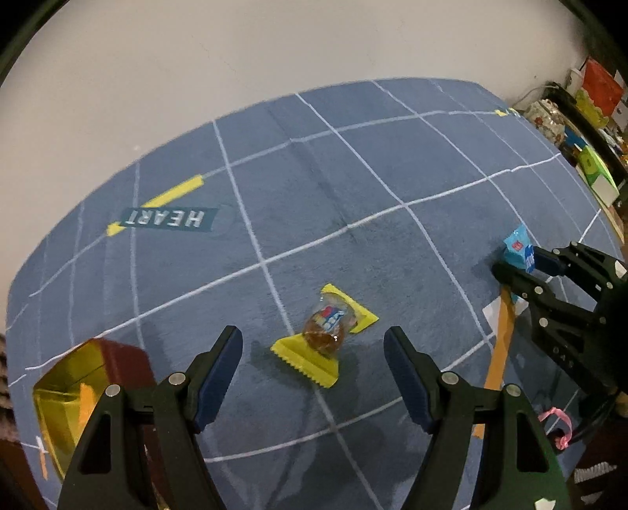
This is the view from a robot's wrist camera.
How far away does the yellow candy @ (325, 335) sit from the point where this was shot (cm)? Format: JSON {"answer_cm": 13.3}
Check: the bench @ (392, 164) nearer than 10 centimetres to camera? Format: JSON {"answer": false}
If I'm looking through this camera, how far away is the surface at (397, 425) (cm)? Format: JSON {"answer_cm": 12.5}
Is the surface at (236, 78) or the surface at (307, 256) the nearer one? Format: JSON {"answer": "surface at (307, 256)"}
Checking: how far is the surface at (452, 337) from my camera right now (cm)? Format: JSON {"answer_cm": 14.5}
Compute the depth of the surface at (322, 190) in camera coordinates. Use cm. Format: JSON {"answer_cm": 20.5}
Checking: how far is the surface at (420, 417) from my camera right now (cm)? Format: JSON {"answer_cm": 6.3}
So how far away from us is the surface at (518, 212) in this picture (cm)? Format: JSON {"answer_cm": 18.4}
